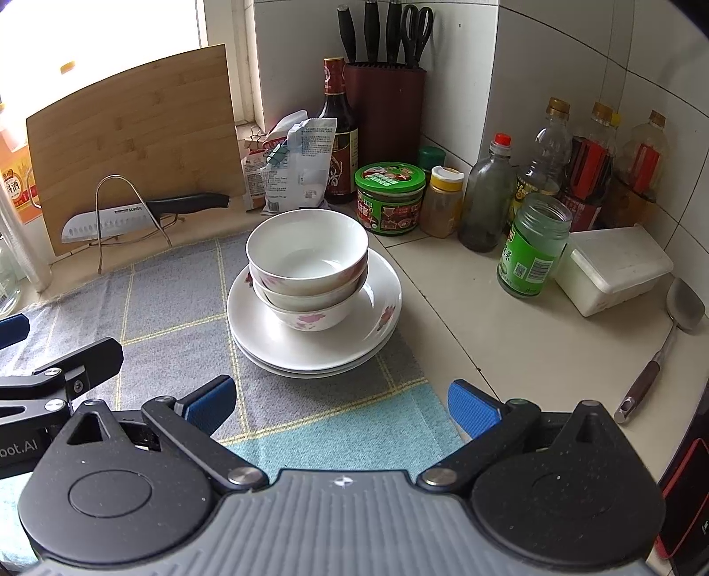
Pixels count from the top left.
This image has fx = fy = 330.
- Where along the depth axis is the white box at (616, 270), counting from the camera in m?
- The distance between the lens and the white box at (616, 270) is 0.320 metres.
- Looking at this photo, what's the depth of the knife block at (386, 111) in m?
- Measured from the camera, the knife block at (386, 111) is 0.451 metres away.
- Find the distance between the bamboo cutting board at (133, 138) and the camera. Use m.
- Looking through the camera, the bamboo cutting board at (133, 138) is about 0.371 metres away.
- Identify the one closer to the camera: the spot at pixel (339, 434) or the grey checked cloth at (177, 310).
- In this photo, of the spot at pixel (339, 434) and the grey checked cloth at (177, 310), the one closer to the camera is the spot at pixel (339, 434).
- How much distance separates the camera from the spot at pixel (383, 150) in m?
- Relative to the camera, the spot at pixel (383, 150) sits at a depth of 0.496 metres.
